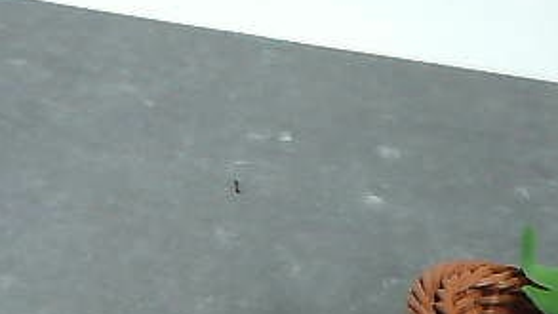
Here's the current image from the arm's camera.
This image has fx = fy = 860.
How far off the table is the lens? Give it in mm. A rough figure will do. 213
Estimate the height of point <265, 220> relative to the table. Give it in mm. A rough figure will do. 0
